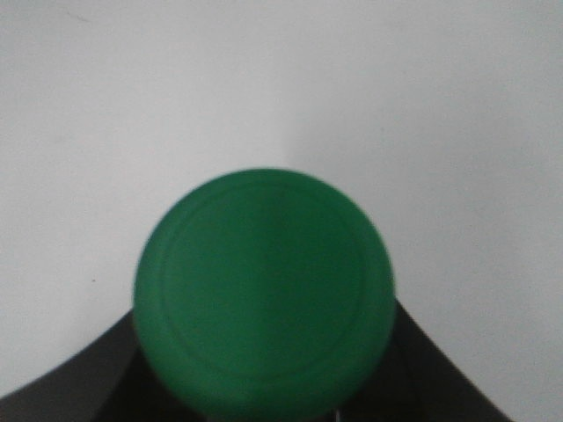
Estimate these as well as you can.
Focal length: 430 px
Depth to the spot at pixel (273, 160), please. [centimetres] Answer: 16cm.
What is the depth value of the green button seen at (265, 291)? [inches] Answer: 3in.
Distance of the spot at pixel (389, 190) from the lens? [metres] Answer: 0.16m.
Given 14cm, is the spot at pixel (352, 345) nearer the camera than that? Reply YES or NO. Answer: YES.
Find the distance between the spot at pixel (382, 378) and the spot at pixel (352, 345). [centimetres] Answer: 2cm.
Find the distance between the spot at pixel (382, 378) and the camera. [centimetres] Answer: 8cm.
